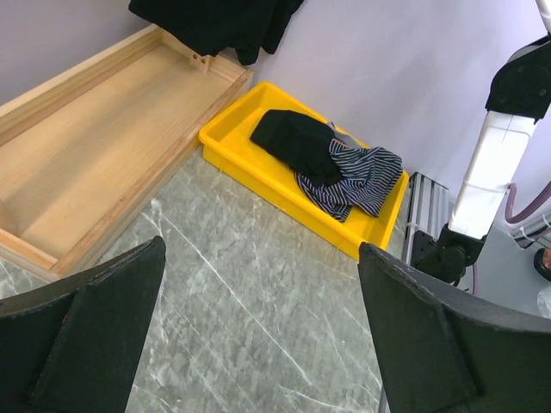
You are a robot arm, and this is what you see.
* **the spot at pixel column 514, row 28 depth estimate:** 57.8 cm.
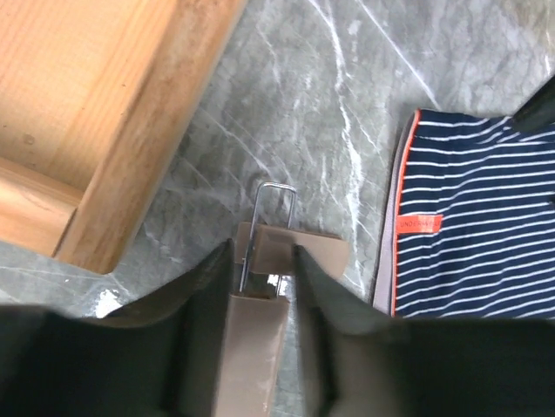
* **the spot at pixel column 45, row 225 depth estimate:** 9.6 cm.
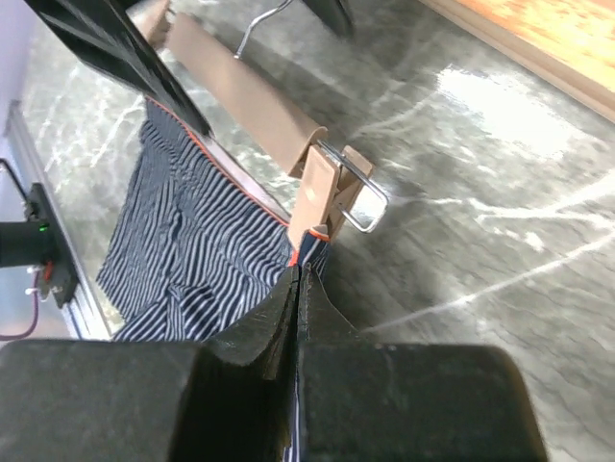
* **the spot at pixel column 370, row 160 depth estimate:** 21.6 cm.
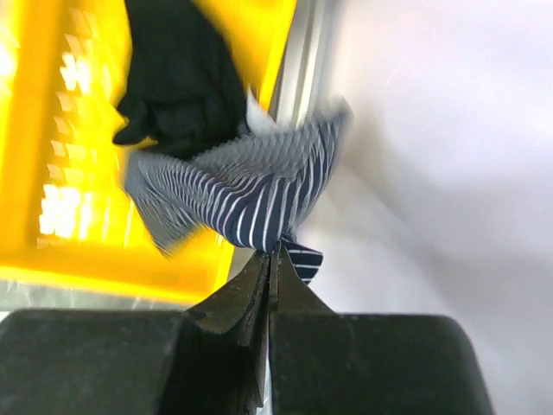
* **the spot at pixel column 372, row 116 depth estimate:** 32.1 cm.
